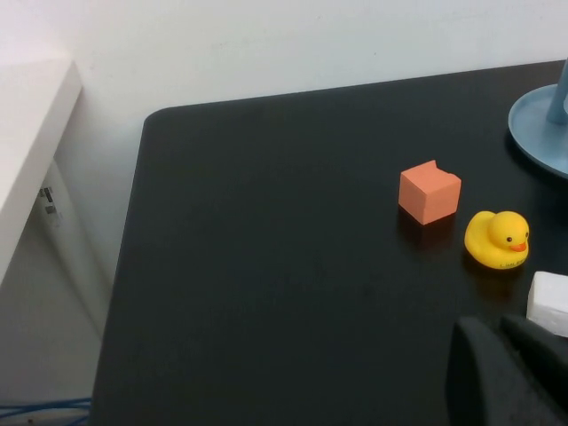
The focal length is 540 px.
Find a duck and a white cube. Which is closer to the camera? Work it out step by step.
Duck: at (497, 238), depth ≈ 42.3 cm
White cube: at (549, 303), depth ≈ 37.3 cm
Compare the depths: 37.3 < 42.3
Answer: white cube
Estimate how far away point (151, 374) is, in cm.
38.1
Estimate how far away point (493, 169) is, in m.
0.531
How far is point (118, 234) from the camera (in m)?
0.831
